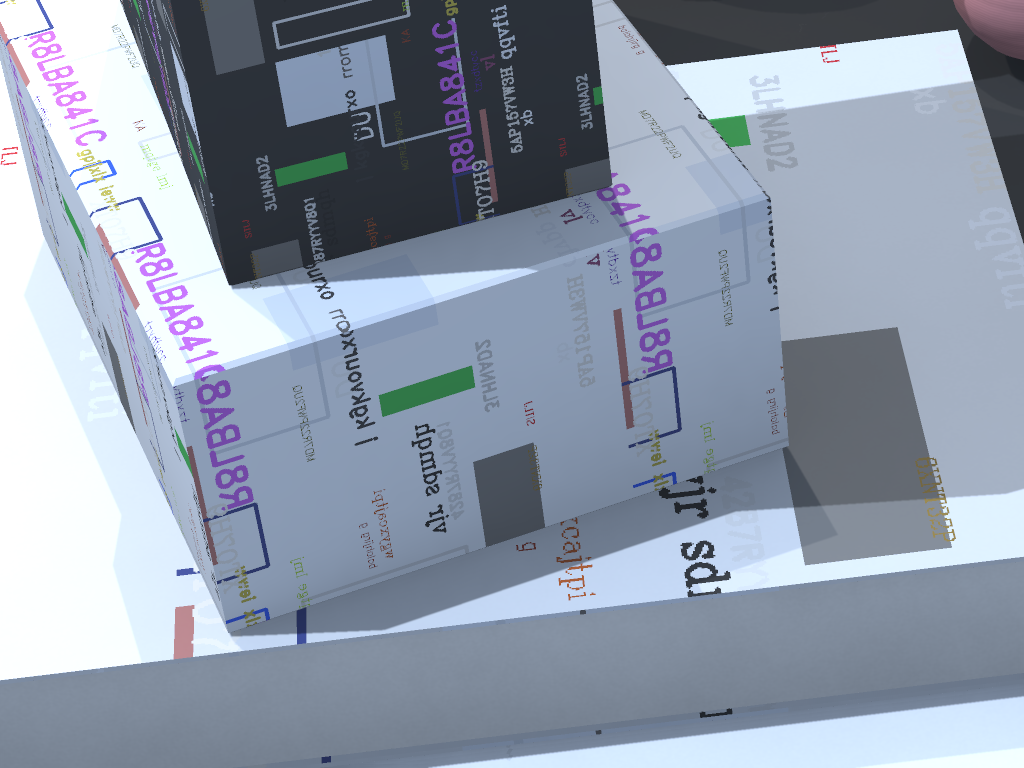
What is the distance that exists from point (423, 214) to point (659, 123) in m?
0.047

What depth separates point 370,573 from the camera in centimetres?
54.6

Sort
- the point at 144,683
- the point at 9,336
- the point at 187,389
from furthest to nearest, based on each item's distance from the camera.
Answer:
the point at 9,336 > the point at 144,683 > the point at 187,389

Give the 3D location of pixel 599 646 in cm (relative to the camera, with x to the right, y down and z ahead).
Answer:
(1.5, 4.4, 54.6)

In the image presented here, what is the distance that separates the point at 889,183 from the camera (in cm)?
62.2

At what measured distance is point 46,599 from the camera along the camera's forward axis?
21.85 inches

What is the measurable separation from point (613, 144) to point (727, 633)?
0.084m

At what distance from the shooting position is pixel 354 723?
553 millimetres

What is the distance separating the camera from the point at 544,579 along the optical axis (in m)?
0.545

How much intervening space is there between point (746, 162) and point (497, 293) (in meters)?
0.124

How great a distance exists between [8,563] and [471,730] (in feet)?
0.280

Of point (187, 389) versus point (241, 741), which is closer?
point (187, 389)

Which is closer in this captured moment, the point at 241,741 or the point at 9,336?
the point at 241,741

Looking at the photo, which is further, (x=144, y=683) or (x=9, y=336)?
(x=9, y=336)

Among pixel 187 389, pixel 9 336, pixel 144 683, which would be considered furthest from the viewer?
pixel 9 336

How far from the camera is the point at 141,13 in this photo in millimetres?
555

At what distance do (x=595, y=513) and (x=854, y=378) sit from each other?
56mm

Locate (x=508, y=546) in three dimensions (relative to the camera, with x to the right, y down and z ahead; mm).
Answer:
(-1, 28, 553)

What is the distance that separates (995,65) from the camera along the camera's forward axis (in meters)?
0.700

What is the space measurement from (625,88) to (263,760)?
0.131 meters

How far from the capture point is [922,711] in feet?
1.818

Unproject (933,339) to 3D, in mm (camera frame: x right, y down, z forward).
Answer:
(75, -8, 583)

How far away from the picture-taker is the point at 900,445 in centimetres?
56.2
